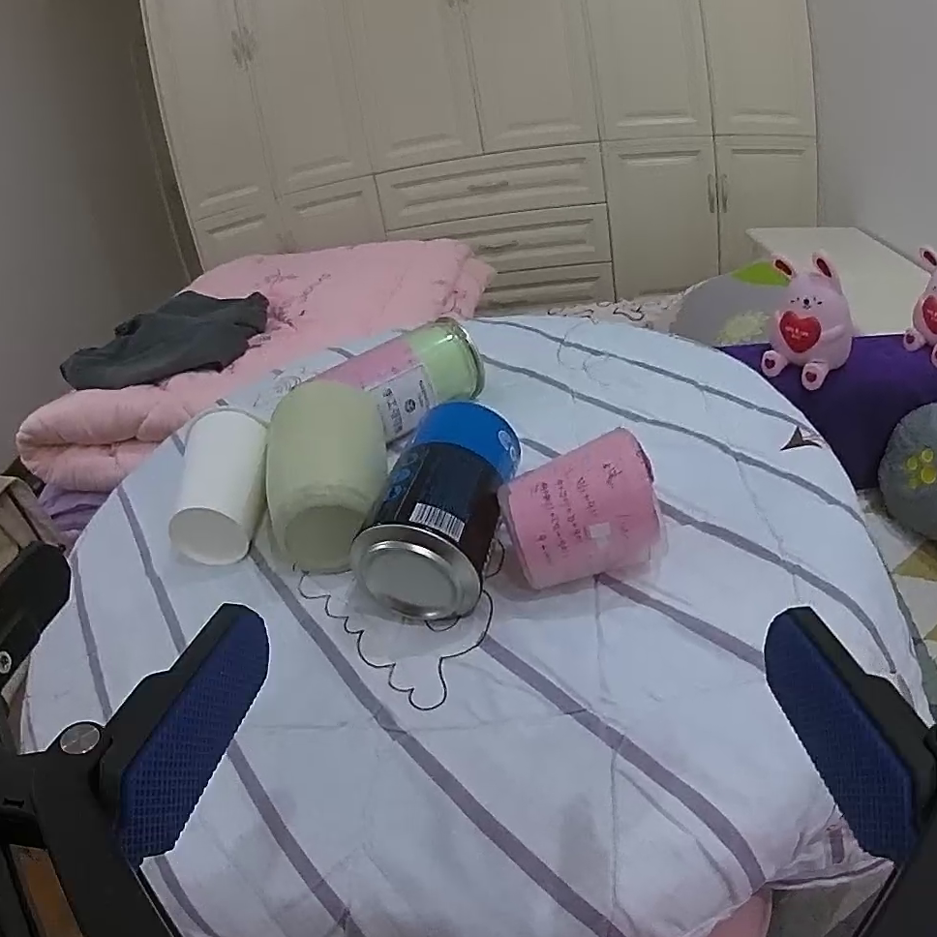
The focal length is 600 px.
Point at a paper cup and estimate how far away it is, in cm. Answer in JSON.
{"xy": [580, 515], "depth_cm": 26.4}
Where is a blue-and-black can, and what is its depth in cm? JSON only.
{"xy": [424, 546], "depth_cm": 25.8}
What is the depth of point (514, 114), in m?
1.803
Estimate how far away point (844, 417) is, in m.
0.693
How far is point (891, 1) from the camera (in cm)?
100.3
